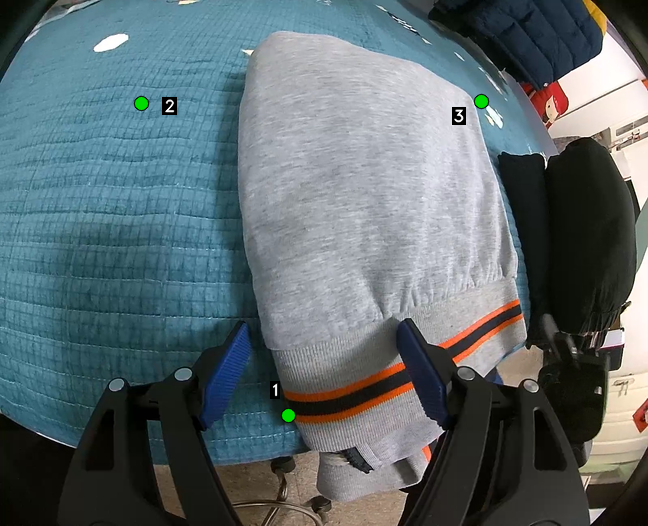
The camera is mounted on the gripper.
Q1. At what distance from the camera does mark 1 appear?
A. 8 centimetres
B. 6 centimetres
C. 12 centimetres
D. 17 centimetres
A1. C

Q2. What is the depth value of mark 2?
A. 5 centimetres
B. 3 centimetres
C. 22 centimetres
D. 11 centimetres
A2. D

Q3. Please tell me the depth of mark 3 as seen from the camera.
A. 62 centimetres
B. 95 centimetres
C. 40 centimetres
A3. C

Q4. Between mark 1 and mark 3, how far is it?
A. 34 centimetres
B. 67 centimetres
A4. B

